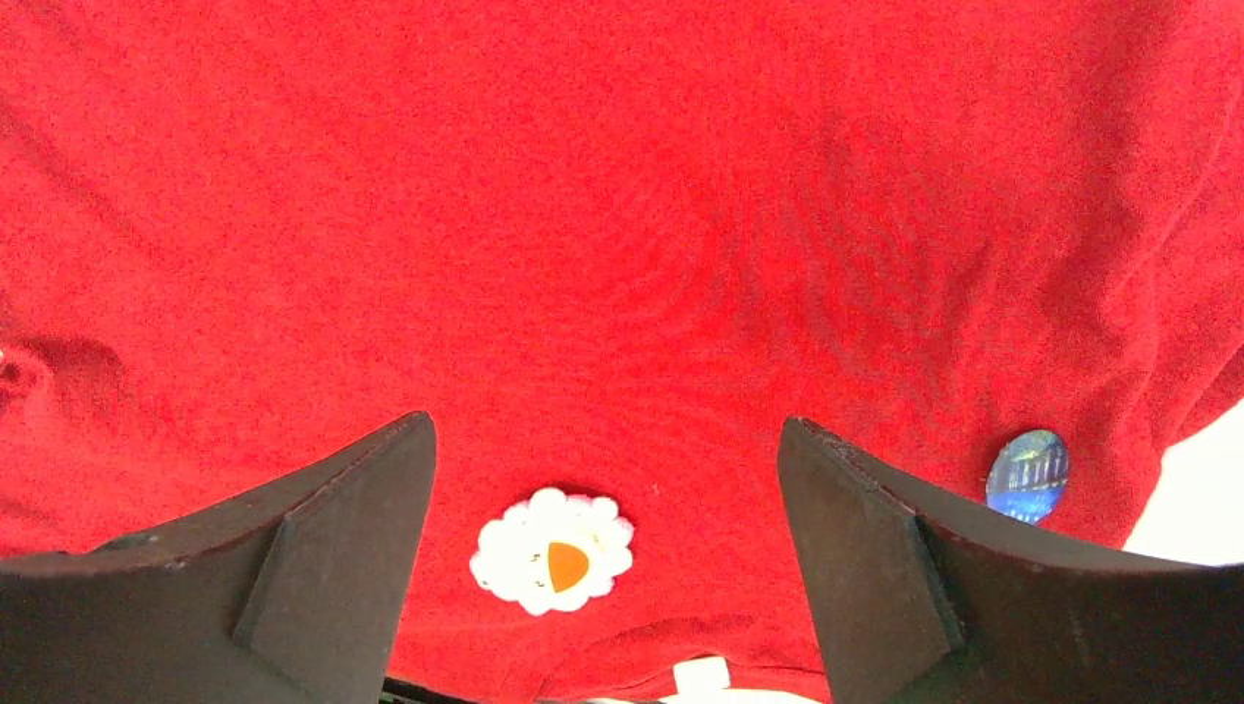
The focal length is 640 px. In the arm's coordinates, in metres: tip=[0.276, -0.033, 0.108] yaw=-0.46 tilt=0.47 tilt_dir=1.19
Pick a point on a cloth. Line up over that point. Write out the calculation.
Cloth: pixel (619, 228)
Where the gripper would land: (618, 297)
Gap right in the picture ≈ 0.000 m
Gap up in the picture ≈ 0.027 m
Picture right, in the arm's axes = (cos(yaw), sin(yaw)) = (cos(-0.46), sin(-0.46)) = (0.896, -0.444)
Picture up, in the arm's axes = (-sin(yaw), cos(yaw)) = (0.444, 0.896)
Move = gap right × picture right + gap up × picture up = 0.000 × (0.896, -0.444) + 0.027 × (0.444, 0.896) = (0.012, 0.024) m
New position = tip + move = (0.276, -0.033) + (0.012, 0.024) = (0.288, -0.009) m
Length of the move = √(0.012² + 0.024²) = 0.027 m
Lined up before the move (within 0.02 m)? 0.027 ≥ 0.02, so no
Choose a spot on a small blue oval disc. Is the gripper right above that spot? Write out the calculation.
Small blue oval disc: pixel (1026, 484)
Where the gripper would land: (618, 297)
Gap right in the picture ≈ 0.173 m
Gap up in the picture ≈ -0.081 m
Picture right, in the arm's axes = (cos(yaw), sin(yaw)) = (cos(-0.46), sin(-0.46)) = (0.896, -0.444)
Picture up, in the arm's axes = (-sin(yaw), cos(yaw)) = (0.444, 0.896)
Move = gap right × picture right + gap up × picture up = 0.173 × (0.896, -0.444) + (-0.081) × (0.444, 0.896) = (0.119, -0.149) m
New position = tip + move = (0.276, -0.033) + (0.119, -0.149) = (0.395, -0.182) m
Length of the move = √(0.119² + (-0.149)²) = 0.191 m
Lined up (within 0.02 m)? 0.191 ≥ 0.02, so no
